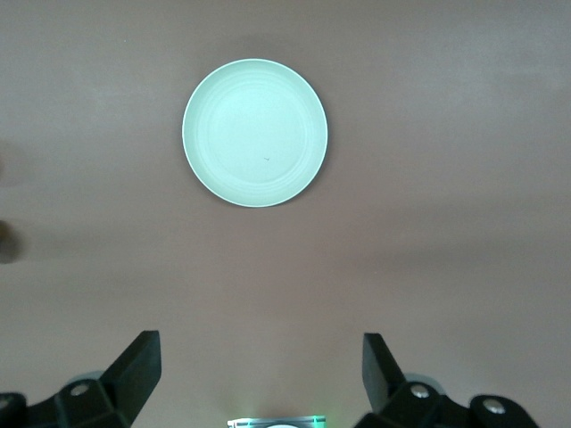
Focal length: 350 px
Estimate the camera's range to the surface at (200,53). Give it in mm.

533

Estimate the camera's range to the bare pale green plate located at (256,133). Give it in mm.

557

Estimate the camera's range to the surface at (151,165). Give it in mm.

571

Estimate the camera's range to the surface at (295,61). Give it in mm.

536

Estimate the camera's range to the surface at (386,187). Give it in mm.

579

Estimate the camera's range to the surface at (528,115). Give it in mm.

553

